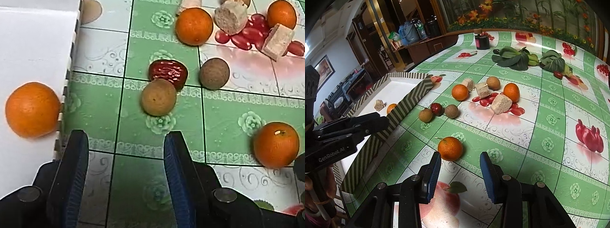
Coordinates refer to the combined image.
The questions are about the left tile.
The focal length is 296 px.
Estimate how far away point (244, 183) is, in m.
0.168
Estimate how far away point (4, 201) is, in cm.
7.6
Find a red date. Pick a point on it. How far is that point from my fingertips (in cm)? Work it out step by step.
Where the fingertips would meet: at (124, 147), depth ≈ 13.1 cm
Red date: at (168, 71), depth ≈ 20.1 cm
Ahead = object depth - fingertip depth = 20.1 - 13.1 = 7.0 cm
Right of the fingertips ≈ 3.0 cm
Down from the fingertips ≈ -3.4 cm
Straight-line distance = sqrt(ahead^2 + right^2 + down^2) = sqrt(7.0^2 + 3.0^2 + (-3.4)^2) = 8.3 cm
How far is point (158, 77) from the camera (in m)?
0.203
